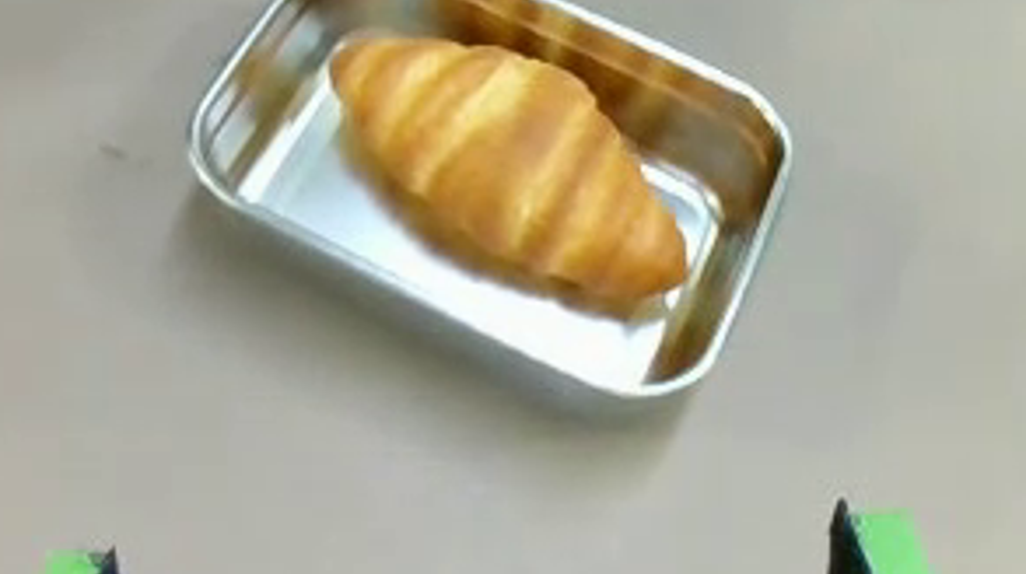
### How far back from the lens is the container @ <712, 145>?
about 0.470 m

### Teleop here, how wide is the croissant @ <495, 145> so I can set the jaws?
about 0.073 m

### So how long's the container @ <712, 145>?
about 0.199 m

